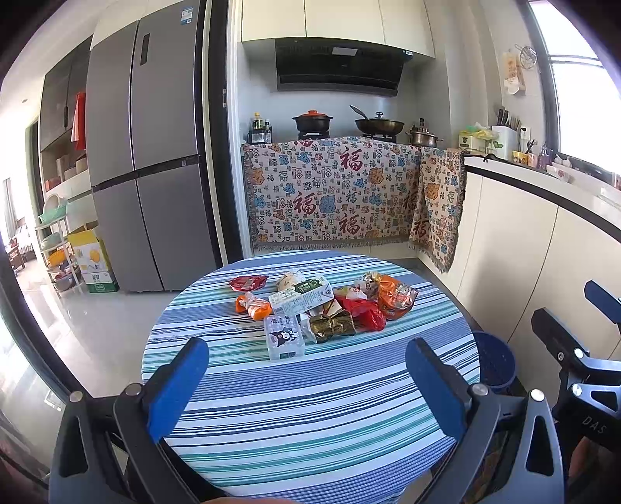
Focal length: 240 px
How far away from the viewer does the spot at pixel (x=175, y=252) sit? Answer in mm. A rough figure will do. Answer in JSON. -> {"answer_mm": 1191}
Estimate the distance between the camera and the spot at pixel (x=454, y=225). Answer in mm. A rough figure will do. Answer in JSON. -> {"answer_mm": 961}
Please tell me the depth of the spot at pixel (x=329, y=146) as seen from the camera. Answer in mm. A rough figure will do. Answer in JSON. -> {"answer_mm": 1040}
Work out how far the spot at pixel (x=414, y=149) is from the camera's viewpoint. Answer in mm. A rough figure will do. Answer in JSON. -> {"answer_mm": 1059}
Where along the depth axis is the spot at pixel (x=110, y=308), counting from the camera? Answer in mm. A rough figure will do. Answer in JSON. -> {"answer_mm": 1204}
What's the length of the vector from the spot at pixel (x=454, y=225) to the spot at pixel (x=175, y=252)? Answer in mm. A rough figure will do. Answer in JSON. -> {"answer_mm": 1460}
Give the range difference of the spot at pixel (x=177, y=218) relative to the spot at pixel (x=492, y=218). Answer in mm. A rough figure will do. Answer in JSON. -> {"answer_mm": 387}
